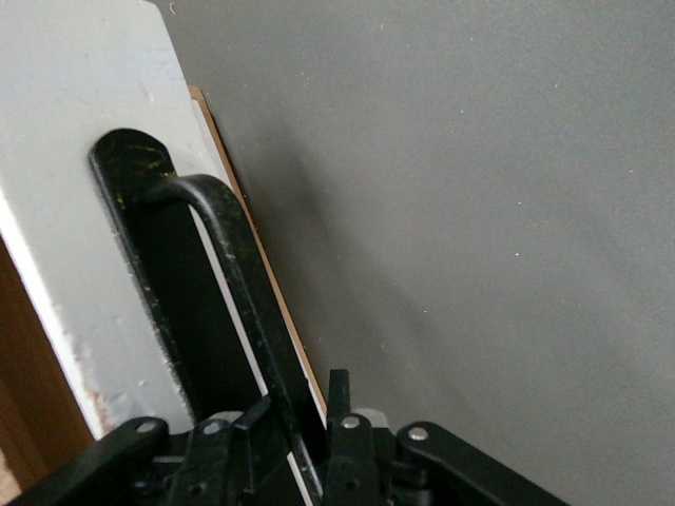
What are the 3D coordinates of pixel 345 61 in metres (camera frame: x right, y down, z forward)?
(0.003, -0.126, 0.261)

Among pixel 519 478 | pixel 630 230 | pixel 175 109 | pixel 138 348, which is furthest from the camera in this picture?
pixel 630 230

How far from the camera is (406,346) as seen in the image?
0.300m

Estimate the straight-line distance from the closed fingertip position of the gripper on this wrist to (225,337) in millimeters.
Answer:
47

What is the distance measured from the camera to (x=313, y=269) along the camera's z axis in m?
0.311

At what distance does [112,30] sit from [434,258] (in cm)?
21.1

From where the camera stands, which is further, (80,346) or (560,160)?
(560,160)

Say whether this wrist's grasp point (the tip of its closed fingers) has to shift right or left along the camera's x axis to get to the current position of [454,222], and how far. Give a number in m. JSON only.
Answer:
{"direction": "right", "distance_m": 0.083}

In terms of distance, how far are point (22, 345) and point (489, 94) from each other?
26.0 cm

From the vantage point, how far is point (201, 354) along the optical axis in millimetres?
154

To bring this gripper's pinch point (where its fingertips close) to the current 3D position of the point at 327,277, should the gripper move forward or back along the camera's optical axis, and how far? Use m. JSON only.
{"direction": "forward", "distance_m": 0.144}

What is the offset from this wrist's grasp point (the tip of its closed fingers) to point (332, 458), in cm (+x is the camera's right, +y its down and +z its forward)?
(0.8, -1.5, -6.8)

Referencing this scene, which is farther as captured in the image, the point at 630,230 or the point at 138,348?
the point at 630,230

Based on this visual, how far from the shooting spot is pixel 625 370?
248 millimetres

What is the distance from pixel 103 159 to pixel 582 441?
0.317m

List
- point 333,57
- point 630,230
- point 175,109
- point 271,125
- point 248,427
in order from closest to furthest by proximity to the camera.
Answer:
point 248,427 → point 175,109 → point 630,230 → point 333,57 → point 271,125

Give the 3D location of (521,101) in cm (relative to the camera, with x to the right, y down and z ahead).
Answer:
(10.3, -8.9, 23.1)

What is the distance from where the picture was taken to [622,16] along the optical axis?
20.4 cm

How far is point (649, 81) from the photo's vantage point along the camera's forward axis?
0.207 m

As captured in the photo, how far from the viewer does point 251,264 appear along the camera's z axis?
0.433 ft

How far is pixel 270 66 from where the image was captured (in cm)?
28.0

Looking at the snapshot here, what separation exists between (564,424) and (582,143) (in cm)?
18.2

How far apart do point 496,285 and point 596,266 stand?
0.057 m

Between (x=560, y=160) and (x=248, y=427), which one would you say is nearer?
(x=248, y=427)

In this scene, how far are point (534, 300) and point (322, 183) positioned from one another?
0.161 metres

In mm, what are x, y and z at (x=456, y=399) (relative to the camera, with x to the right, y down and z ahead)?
(84, 103, 296)

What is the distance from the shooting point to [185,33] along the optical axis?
298 millimetres
